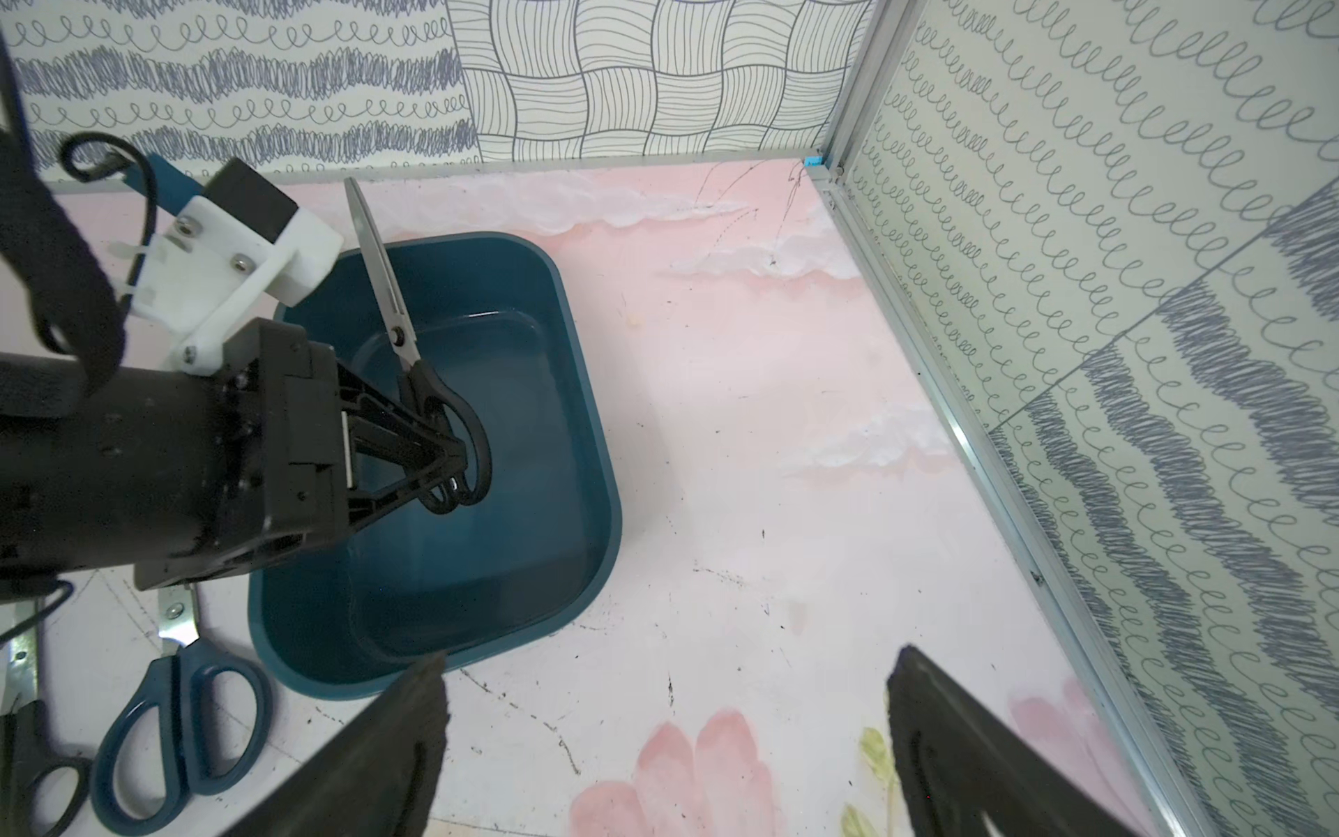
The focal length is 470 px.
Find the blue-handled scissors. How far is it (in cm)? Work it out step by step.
Pixel: (178, 678)
Opposite edges: (130, 699), (260, 750)
Span in pixels = sqrt((260 - 130)**2 + (750 - 699)**2) = 140 px
Actual span ~ 7.0 cm
Depth = focal length * actual span / span in pixels = 470 * 7.0 / 140 = 23.5 cm
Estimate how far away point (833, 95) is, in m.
0.498
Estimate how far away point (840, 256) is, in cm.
44.2
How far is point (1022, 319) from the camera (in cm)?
37.1
